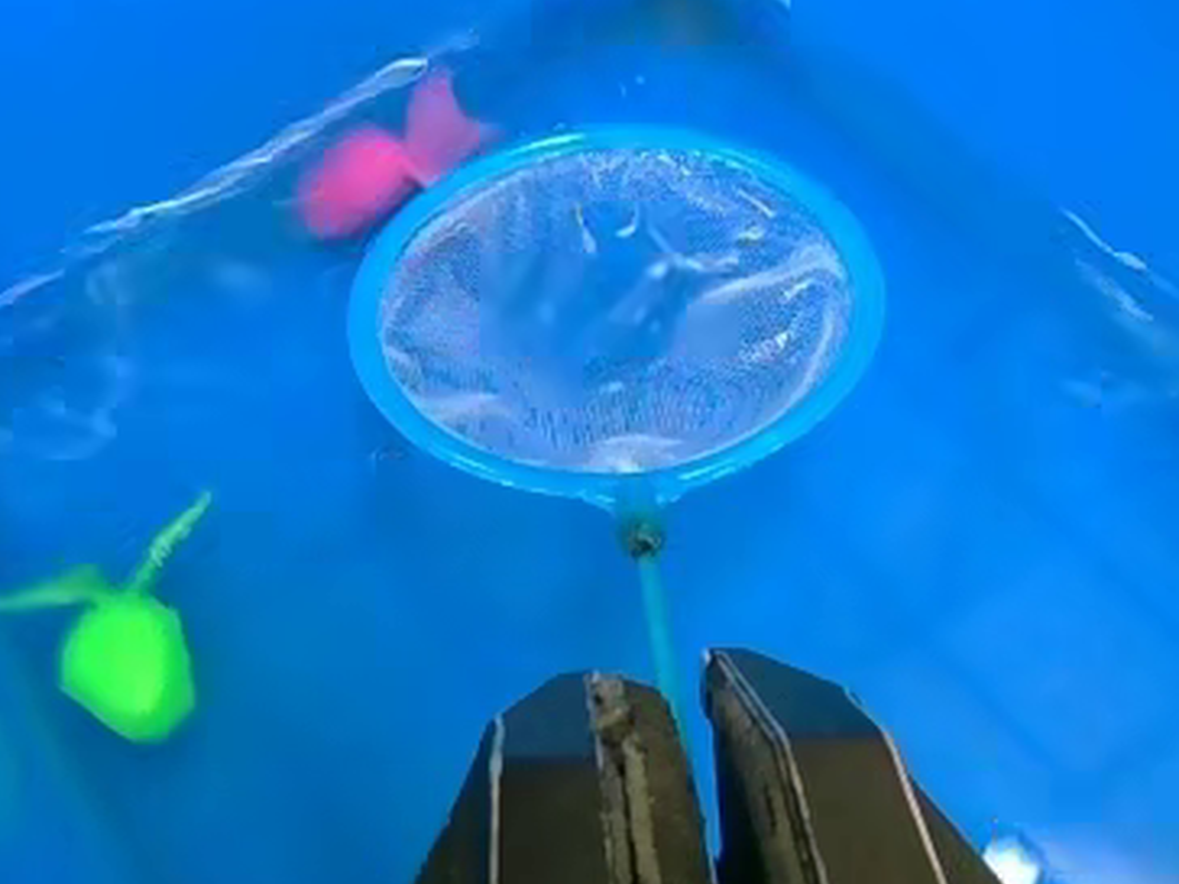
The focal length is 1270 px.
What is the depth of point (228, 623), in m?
0.184
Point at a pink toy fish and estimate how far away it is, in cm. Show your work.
Pixel: (370, 170)
Edges: (305, 218), (458, 109)
Size in pixels = sqrt((458 - 305)^2 + (218 - 109)^2) = 188 px
Actual size ≈ 3.3 cm
Distance from the camera = focal length * actual size / size in pixels = 1270 * 3.3 / 188 = 22.3 cm
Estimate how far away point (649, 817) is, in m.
0.072
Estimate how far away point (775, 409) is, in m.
0.165
